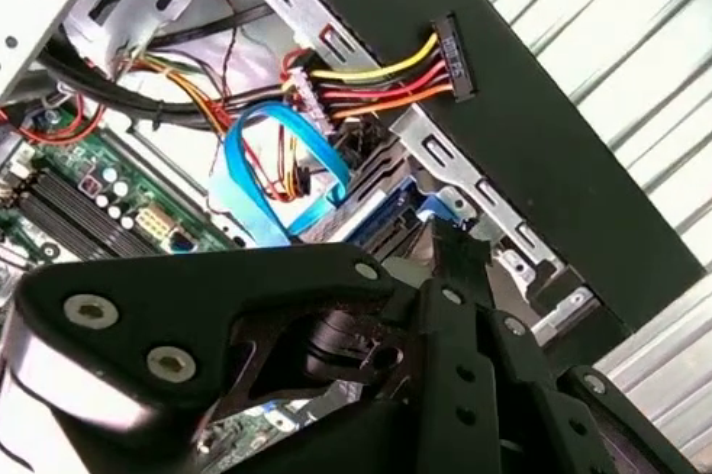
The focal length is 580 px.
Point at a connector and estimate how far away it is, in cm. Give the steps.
Location: (445, 25)
Endpoints: (443, 18), (466, 98)
Size in pixels = √((466 − 443)² + (98 − 18)²) = 83 px
Actual size ≈ 2.3 cm
Distance from the camera = focal length × actual size / size in pixels = 580 × 2.3 / 83 = 16.1 cm
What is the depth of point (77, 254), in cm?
35.6
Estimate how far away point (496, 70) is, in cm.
17.9
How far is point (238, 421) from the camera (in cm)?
42.1
